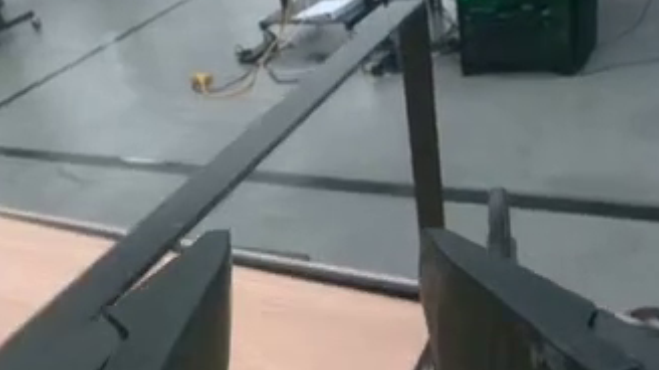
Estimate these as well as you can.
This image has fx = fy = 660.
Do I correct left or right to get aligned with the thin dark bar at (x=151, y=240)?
Left, judging by the image.
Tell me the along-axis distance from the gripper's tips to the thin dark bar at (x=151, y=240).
About 0.011 metres.
